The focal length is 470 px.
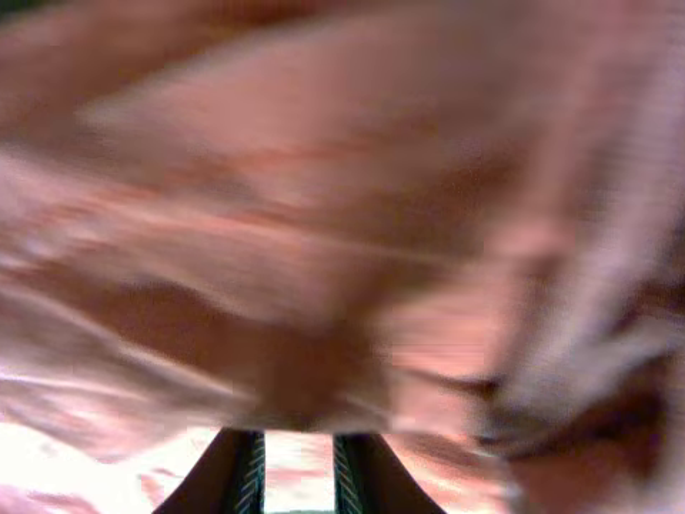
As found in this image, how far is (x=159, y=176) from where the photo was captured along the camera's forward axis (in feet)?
0.221

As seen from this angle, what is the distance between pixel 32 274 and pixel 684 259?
10.8 centimetres

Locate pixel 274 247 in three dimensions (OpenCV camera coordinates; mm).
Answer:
(-11, -1, 72)

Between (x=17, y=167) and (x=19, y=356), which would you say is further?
(x=19, y=356)

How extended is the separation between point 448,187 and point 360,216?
0.013m

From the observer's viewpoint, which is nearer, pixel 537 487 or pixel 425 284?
pixel 425 284

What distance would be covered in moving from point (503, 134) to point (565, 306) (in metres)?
0.030

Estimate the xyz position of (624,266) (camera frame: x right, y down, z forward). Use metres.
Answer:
(0.039, 0.001, 0.068)

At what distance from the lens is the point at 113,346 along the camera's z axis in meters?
0.089

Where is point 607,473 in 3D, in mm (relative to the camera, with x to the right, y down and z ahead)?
(52, 43, 96)

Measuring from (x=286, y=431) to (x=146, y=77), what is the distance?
0.235 feet

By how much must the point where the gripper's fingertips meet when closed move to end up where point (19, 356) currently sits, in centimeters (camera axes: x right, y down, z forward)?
(-6.3, -1.2, 0.2)

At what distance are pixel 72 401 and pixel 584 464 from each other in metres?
0.113

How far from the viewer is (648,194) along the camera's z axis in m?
0.062

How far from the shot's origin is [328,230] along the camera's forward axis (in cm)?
7.0

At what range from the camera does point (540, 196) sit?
0.209 ft

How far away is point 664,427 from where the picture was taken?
89 millimetres

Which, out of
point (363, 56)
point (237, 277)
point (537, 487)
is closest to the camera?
point (363, 56)

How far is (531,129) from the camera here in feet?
0.191

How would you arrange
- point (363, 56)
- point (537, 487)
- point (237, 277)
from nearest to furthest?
point (363, 56), point (237, 277), point (537, 487)

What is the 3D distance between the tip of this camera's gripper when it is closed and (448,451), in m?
0.031

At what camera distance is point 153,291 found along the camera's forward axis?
3.30 inches

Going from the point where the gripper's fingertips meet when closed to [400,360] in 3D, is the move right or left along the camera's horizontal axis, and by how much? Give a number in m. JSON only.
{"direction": "right", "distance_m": 0.020}

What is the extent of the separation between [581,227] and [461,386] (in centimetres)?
3.7

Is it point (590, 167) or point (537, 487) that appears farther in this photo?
point (537, 487)

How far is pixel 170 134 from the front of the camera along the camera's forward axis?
2.49 inches
